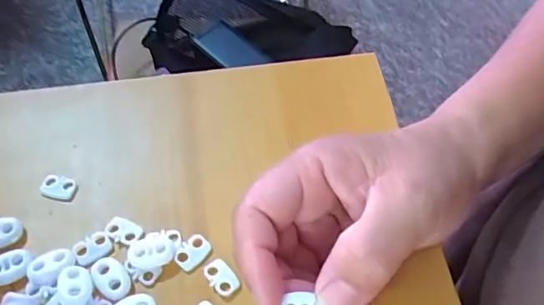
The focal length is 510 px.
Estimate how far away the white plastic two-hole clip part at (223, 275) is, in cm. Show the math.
Edges: (209, 263), (233, 293)
True size: about 1.9 cm
Size in the image = sqrt((233 - 209)^2 + (293 - 263)^2) = 38 px
Distance = focal length * true size / size in the image = 510 * 1.9 / 38 = 25.5 cm
